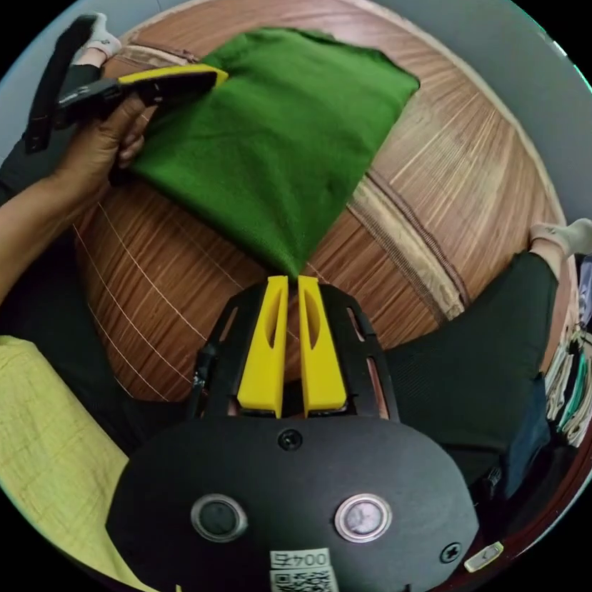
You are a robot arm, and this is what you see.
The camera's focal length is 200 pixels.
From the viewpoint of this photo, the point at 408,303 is 0.203 metres away.
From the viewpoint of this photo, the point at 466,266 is 0.208 metres away.
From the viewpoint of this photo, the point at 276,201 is 0.157 metres away.
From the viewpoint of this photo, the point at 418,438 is 0.044 metres away.
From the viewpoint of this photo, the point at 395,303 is 0.201 metres away.
